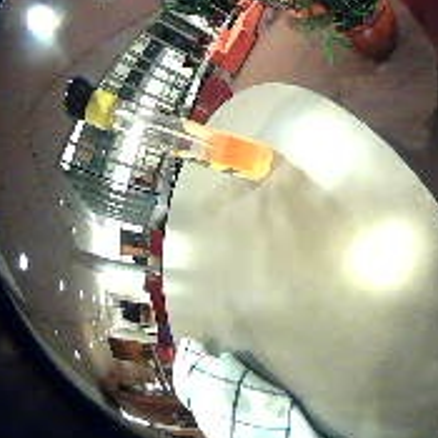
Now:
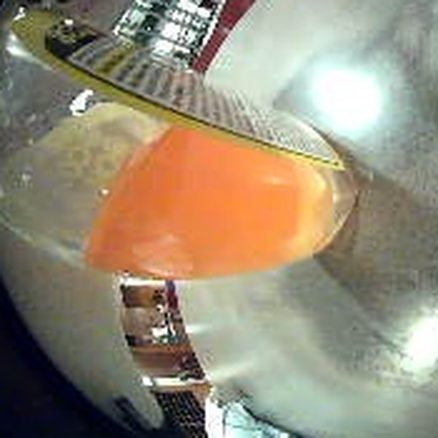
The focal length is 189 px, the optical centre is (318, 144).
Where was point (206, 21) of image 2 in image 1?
[189, 80]
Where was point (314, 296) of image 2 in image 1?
[224, 230]
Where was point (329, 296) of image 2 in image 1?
[227, 227]
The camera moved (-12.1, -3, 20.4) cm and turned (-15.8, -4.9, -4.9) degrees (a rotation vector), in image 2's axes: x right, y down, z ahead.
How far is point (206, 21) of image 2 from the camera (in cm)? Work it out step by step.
In image 1: (189, 80)
Lens distortion: too large to triangulate
Depth by eye ≈ 368.9 cm
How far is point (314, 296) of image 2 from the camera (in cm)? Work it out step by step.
In image 1: (224, 230)
Lens distortion: too large to triangulate
Depth by eye ≈ 7.5 cm
